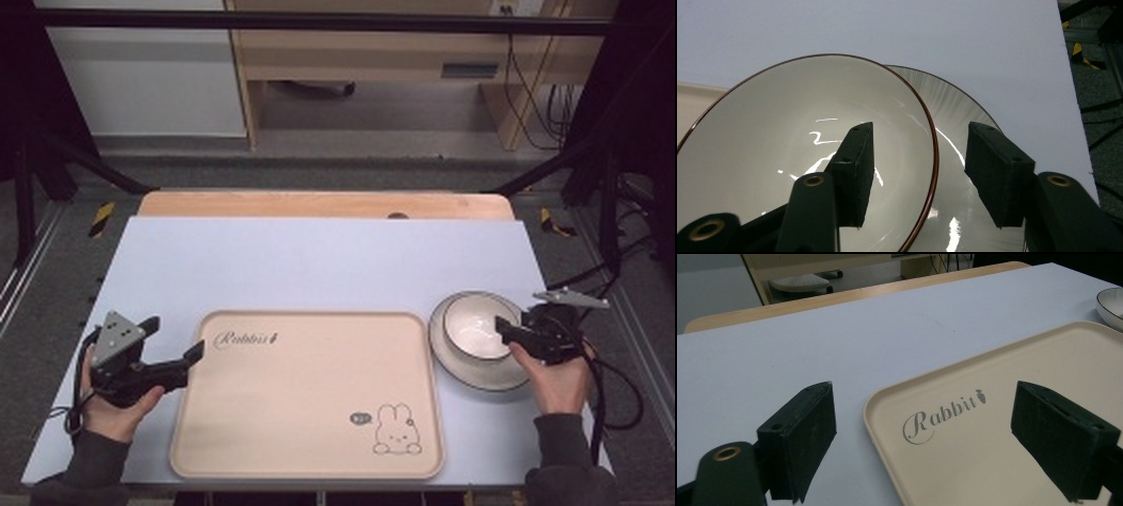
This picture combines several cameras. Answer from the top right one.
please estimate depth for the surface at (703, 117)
10.5 cm, roughly.
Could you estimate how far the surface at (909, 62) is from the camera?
It's 21.3 cm away.
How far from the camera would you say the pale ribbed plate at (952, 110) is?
The pale ribbed plate at (952, 110) sits about 16.6 cm away.
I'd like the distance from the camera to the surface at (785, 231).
The surface at (785, 231) sits about 4.9 cm away.
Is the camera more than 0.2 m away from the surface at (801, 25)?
yes
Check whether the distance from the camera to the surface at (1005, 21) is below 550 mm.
yes
